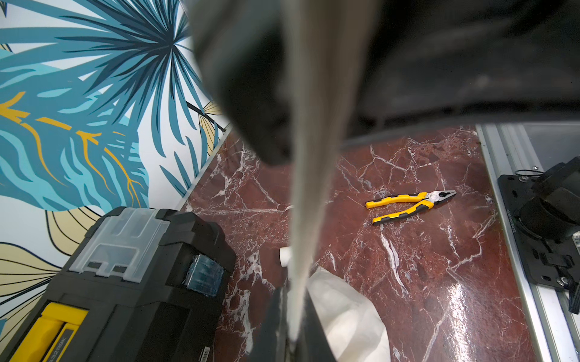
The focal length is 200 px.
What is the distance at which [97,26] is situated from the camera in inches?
15.33

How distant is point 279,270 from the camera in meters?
0.411

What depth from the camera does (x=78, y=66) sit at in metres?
0.370

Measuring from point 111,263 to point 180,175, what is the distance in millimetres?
342

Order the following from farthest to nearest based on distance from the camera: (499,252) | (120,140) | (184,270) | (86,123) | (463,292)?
1. (120,140)
2. (86,123)
3. (499,252)
4. (463,292)
5. (184,270)

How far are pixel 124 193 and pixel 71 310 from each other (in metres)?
0.259

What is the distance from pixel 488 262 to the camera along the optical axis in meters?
0.348

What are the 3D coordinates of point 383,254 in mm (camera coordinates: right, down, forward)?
(179, 133, 389)

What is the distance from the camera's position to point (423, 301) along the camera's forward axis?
1.102 feet

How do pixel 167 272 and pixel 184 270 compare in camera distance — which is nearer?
pixel 167 272

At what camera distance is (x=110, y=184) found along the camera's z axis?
1.420 ft

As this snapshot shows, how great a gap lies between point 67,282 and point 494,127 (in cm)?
87.9

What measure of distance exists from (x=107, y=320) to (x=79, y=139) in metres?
0.322

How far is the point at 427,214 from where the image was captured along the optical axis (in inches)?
16.35

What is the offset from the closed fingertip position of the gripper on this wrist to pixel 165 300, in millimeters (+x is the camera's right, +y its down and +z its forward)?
(-156, 91, 159)

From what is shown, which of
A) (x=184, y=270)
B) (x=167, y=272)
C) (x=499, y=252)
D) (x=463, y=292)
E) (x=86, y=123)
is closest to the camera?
(x=167, y=272)

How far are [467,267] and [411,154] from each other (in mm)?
258

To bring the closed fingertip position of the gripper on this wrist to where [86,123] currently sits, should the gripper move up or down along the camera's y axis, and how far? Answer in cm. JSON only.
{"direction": "up", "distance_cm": 15.2}

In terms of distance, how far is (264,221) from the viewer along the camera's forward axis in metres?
0.482

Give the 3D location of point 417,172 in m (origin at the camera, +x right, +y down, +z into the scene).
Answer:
(0.299, -0.017, 0.477)

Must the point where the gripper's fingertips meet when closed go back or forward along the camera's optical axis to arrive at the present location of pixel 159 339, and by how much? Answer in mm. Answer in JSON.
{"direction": "forward", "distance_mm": 155}

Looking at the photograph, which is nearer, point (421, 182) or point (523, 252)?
point (523, 252)

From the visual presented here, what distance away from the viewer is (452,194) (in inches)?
16.37

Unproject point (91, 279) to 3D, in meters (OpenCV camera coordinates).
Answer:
(-0.268, 0.126, 0.274)

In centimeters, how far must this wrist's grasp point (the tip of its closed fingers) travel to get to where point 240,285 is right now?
36.0

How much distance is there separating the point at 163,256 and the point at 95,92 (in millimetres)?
351

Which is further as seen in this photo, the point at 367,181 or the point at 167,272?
the point at 367,181
